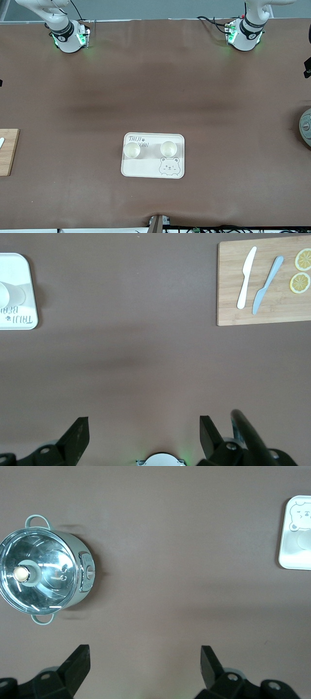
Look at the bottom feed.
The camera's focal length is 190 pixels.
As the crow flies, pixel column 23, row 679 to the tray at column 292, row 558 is 1039 mm.
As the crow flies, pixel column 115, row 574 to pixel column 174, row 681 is 436 mm.
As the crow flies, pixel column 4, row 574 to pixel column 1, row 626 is 285 mm.
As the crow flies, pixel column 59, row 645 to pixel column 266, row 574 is 759 mm.
